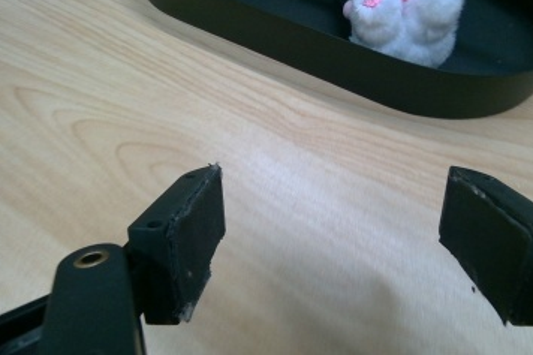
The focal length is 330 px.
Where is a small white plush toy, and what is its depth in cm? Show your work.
Position in the image: (403, 24)
Edge pixels: (352, 31), (454, 31)
Size in the image = 454 - 352 = 102 px
Physical size: about 5.2 cm
Depth = focal length * physical size / size in the image = 330 * 5.2 / 102 = 16.8 cm
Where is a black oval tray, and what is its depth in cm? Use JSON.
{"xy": [520, 30], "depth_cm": 21.2}
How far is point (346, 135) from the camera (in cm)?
16.4
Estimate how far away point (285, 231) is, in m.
0.14
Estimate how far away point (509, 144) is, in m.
0.16
